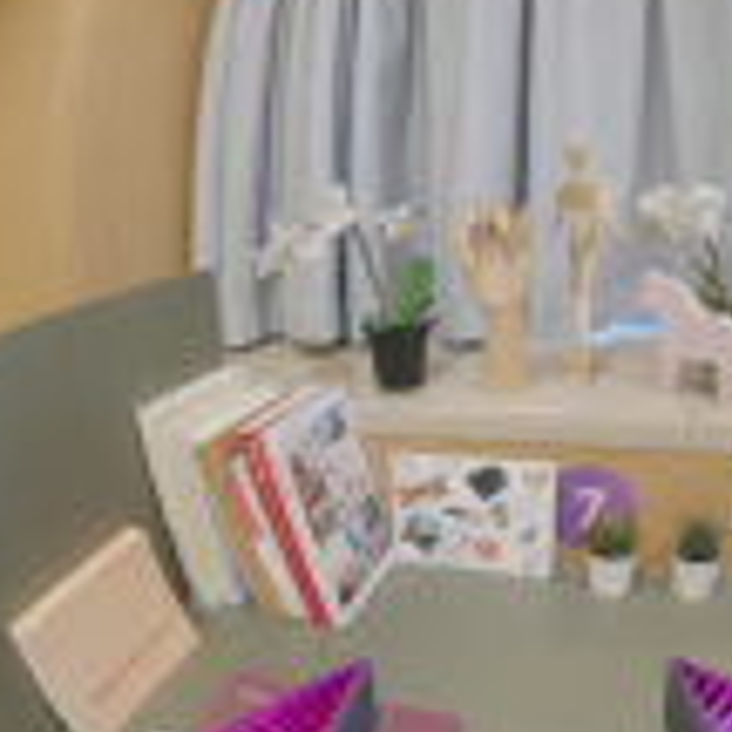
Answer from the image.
Operator: Of the spot at pixel x=484, y=416 and the spot at pixel x=3, y=437, which one is farther from the camera?
Robot: the spot at pixel x=484, y=416
Operator: Let me know the depth of the spot at pixel x=301, y=396.
Robot: roughly 732 mm
Operator: Is the spot at pixel x=301, y=559 at less than 1100 mm from the camera?
Robot: yep
Operator: Looking at this photo, what's the depth of the spot at pixel x=626, y=471?
Robot: roughly 640 mm
Operator: Guess how far the spot at pixel x=687, y=593 is from the lens.
Robot: roughly 585 mm
